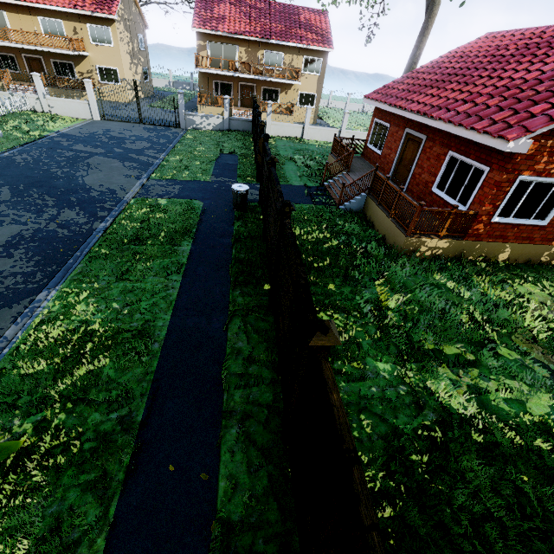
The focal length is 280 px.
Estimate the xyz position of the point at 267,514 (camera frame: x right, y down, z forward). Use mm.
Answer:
(-129, 3088, 3600)

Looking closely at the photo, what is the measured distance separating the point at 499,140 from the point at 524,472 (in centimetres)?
736

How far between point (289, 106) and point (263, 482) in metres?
32.5

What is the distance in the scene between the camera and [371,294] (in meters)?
7.35

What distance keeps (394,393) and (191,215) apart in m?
8.39

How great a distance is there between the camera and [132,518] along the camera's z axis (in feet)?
11.3

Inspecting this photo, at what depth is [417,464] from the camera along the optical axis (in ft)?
13.8

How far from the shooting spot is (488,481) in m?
4.10

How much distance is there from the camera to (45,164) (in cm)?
1276

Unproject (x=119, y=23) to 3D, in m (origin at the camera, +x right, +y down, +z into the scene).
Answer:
(-14.85, -23.79, 26.03)

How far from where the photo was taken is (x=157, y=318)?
6.05 metres

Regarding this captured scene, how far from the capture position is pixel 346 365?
5492 millimetres

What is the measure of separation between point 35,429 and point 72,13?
3599 centimetres

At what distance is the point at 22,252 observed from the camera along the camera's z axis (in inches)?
296

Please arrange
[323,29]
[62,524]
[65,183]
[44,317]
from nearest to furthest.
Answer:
[62,524] → [44,317] → [65,183] → [323,29]

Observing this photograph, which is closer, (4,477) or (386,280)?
(4,477)

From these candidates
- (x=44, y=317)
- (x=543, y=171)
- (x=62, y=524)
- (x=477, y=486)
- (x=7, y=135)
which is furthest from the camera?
(x=7, y=135)

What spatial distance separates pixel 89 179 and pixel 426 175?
1393 cm

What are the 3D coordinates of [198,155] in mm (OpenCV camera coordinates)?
(-4556, -7073, 16109)

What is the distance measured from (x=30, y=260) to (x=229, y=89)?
29.2 metres

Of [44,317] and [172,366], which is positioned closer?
[172,366]

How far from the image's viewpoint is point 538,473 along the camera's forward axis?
13.6 ft

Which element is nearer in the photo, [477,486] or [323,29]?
[477,486]
